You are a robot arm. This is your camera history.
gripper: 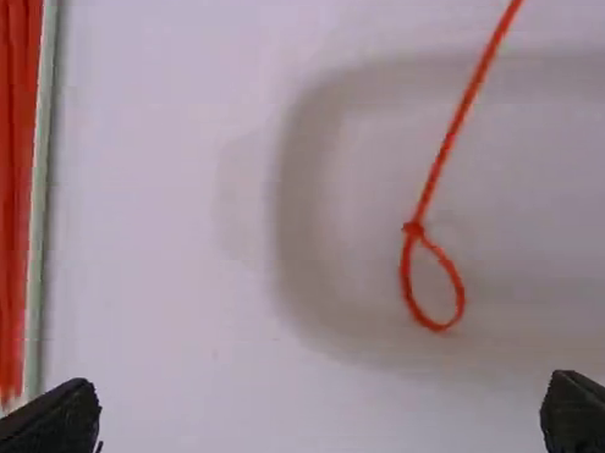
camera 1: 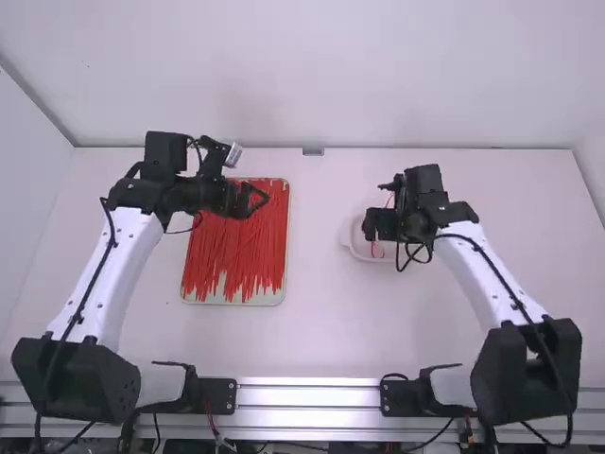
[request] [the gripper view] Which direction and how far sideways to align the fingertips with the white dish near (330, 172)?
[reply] Roughly 4 mm to the right.
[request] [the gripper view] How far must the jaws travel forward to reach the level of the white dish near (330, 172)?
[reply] Approximately 167 mm.
